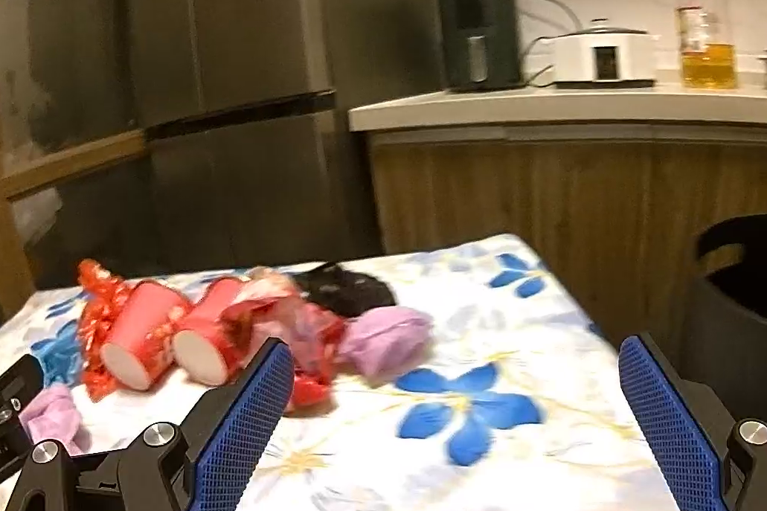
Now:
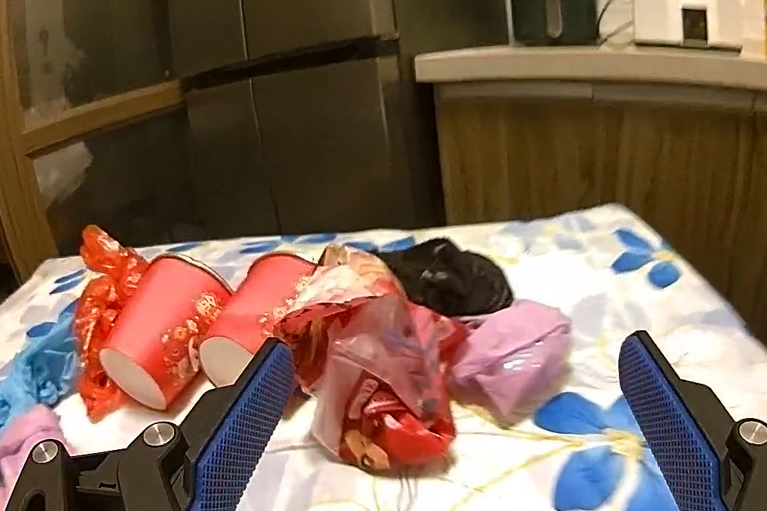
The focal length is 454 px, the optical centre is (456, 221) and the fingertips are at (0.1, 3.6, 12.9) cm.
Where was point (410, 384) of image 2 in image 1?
[303, 352]
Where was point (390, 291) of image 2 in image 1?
[292, 294]
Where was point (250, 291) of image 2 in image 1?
[208, 302]
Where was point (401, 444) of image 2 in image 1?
[299, 396]
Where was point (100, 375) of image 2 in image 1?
[99, 367]
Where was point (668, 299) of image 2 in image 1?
[528, 306]
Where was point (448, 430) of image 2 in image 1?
[328, 384]
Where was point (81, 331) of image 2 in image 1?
[83, 337]
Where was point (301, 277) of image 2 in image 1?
[238, 289]
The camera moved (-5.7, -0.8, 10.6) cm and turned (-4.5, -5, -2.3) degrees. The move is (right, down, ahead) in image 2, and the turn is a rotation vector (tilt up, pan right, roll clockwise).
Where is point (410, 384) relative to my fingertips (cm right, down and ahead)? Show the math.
In image 1: (303, 352)
Lens distortion: too large to triangulate
Depth ≈ 17.7 cm
Right of the camera ≈ -1.9 cm
Down from the camera ≈ 6.7 cm
From the fingertips = (right, down, depth) - fingertips = (-1.9, 6.7, 17.7) - (0.1, 3.6, 12.9) = (-2.0, 3.1, 4.8) cm
Between the fingers? no
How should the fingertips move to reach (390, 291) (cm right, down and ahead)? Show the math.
In image 1: (292, 294)
Lens distortion: too large to triangulate
Depth ≈ 19.1 cm
Right of the camera = (x - centre x) · depth / focal length = (390 - 456) · 19.1 / 454 = -2.8 cm
Down from the camera = (y - centre y) · depth / focal length = (291 - 221) · 19.1 / 454 = 2.9 cm
From the fingertips = (right, down, depth) - fingertips = (-2.8, 2.9, 19.1) - (0.1, 3.6, 12.9) = (-2.9, -0.7, 6.2) cm
Between the fingers? no
